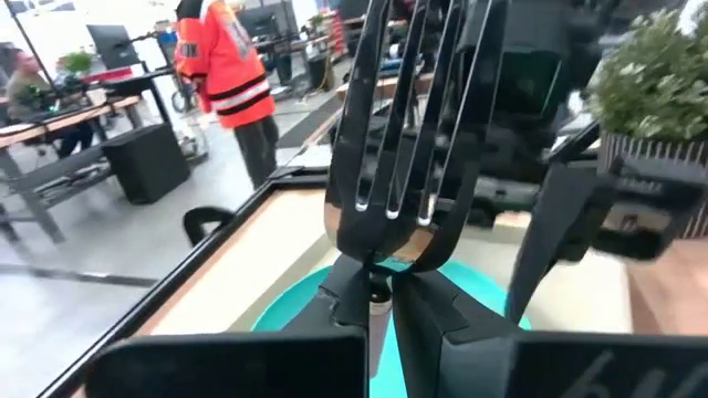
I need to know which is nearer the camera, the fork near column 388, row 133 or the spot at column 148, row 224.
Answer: The fork near column 388, row 133 is nearer the lens.
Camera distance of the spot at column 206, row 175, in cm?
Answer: It's 348.5 cm away.
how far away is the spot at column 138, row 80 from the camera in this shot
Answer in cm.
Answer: Around 375.6 cm.
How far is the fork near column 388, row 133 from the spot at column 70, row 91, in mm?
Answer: I'd say 4313 mm.
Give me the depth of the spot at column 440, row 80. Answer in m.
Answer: The depth is 0.073 m.
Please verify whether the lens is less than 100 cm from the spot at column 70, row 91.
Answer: No
